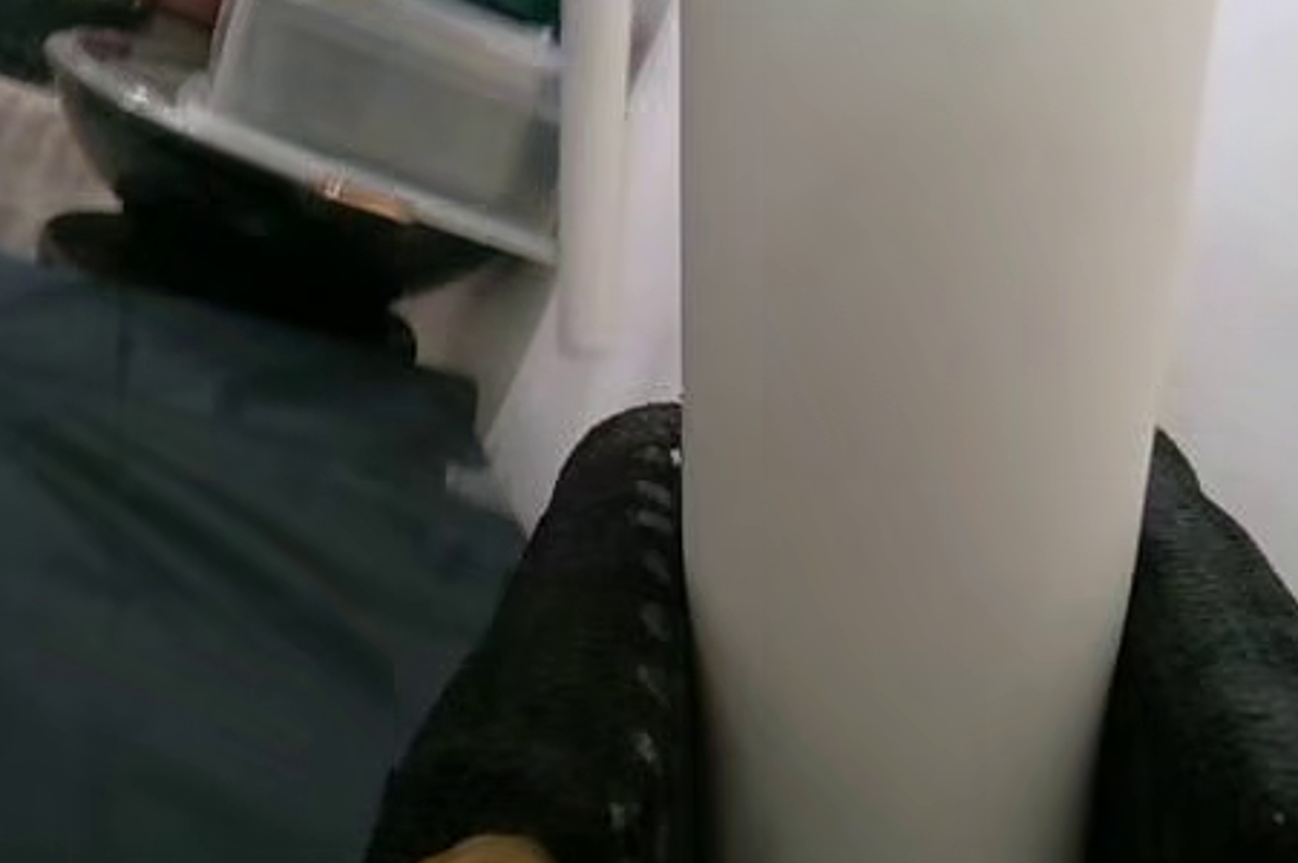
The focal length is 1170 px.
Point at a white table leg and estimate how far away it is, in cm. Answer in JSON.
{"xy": [954, 317], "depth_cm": 5.8}
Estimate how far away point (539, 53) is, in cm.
82.9
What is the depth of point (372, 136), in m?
0.813
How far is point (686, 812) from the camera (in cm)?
6.4
